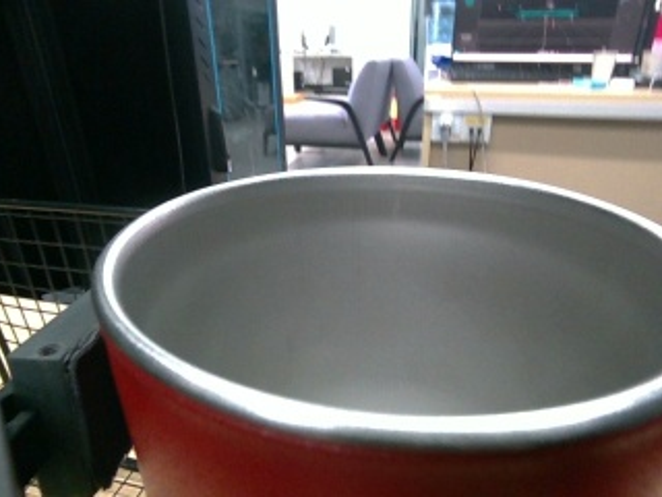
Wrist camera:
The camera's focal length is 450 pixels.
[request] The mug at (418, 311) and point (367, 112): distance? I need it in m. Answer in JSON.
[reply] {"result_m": 3.3}
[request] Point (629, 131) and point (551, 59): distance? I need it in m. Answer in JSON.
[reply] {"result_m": 0.5}
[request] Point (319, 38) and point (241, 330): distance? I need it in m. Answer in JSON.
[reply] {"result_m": 5.1}
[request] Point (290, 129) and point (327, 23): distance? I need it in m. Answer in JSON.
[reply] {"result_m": 2.1}
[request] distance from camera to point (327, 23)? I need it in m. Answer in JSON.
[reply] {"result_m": 4.7}
